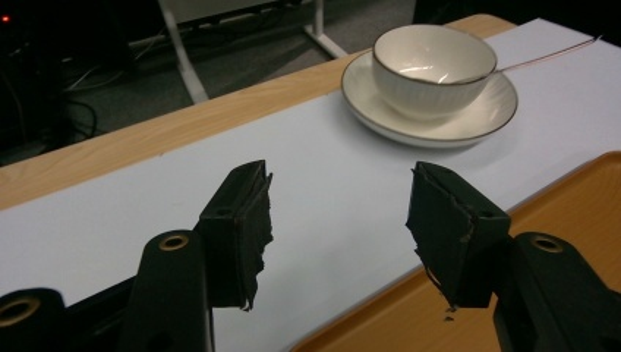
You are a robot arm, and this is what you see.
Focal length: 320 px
**Starting from the middle of the photo, should the arm slide right or left to touch the white bowl at (434, 62)?**
right

**If this photo were printed and then turned round through a half circle, which side would the saucer at (470, 125) be on, left or right?**
left

